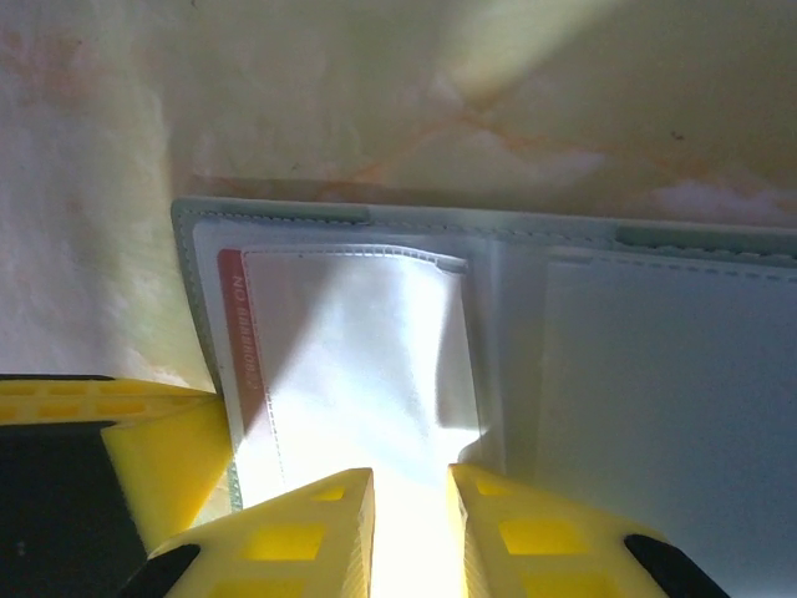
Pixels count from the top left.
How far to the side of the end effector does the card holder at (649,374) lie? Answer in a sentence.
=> In the left-right direction, the card holder at (649,374) is displaced from the claw by 3.4 cm to the right.
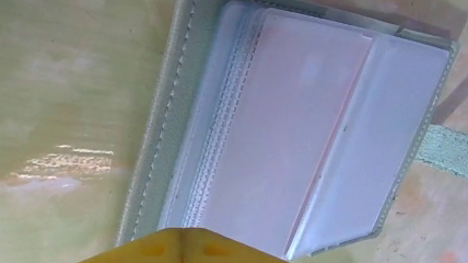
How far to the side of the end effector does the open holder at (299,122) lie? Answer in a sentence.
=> In the left-right direction, the open holder at (299,122) is displaced from the claw by 3.7 cm to the right.
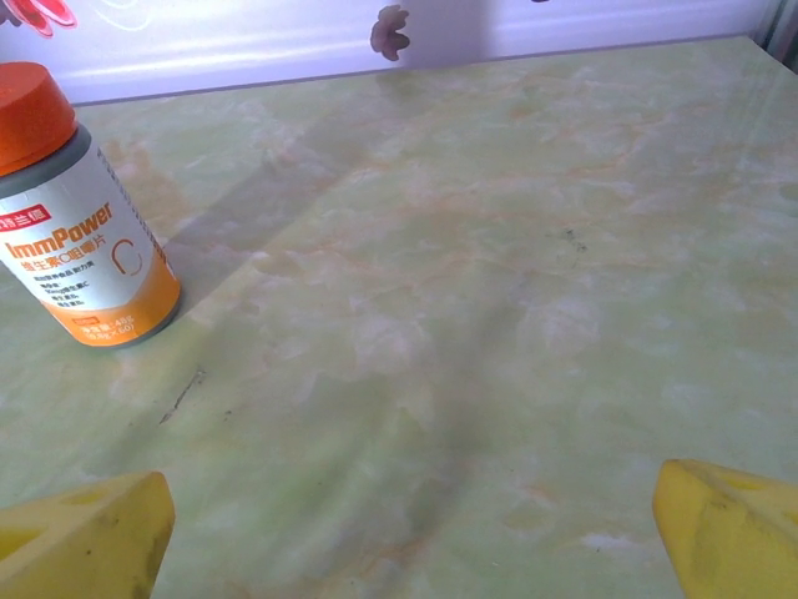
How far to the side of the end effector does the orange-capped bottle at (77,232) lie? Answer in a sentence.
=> In the left-right direction, the orange-capped bottle at (77,232) is displaced from the claw by 12.2 cm to the left.
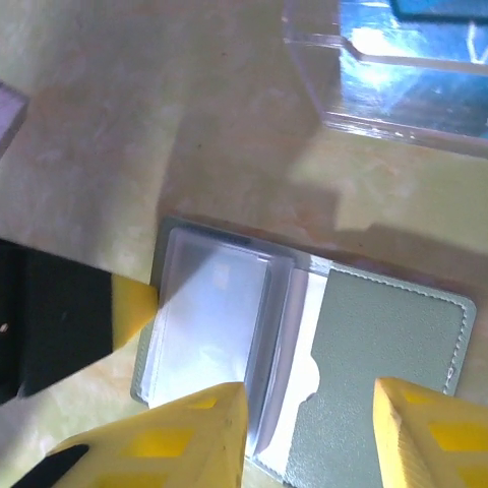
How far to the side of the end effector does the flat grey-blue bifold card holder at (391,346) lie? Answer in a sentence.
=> In the left-right direction, the flat grey-blue bifold card holder at (391,346) is displaced from the claw by 3.2 cm to the right.
